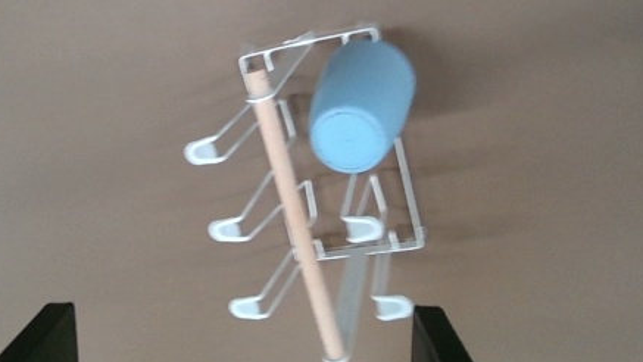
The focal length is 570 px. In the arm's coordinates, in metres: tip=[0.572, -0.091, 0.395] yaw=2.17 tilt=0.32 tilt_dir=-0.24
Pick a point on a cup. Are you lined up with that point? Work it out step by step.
Cup: at (362, 108)
Going straight down, the gripper lands at: (348, 110)
Offset right in the image: about 0.010 m
Offset up in the image: about 0.002 m
Image right, in the arm's axes = (cos(yaw), sin(yaw)) = (cos(2.17), sin(2.17)) = (-0.564, 0.826)
Image up, in the arm's axes = (-sin(yaw), cos(yaw)) = (-0.826, -0.564)
Move = offset right * image right + offset up * image up = 0.010 * (-0.564, 0.826) + 0.002 * (-0.826, -0.564) = (-0.007, 0.007) m
New position = tip + move = (0.572, -0.091) + (-0.007, 0.007) = (0.565, -0.084) m
Length of the move = sqrt((-0.007)^2 + 0.007^2) = 0.010 m
Lined up (within 0.02 m)? 0.010 < 0.02, so yes
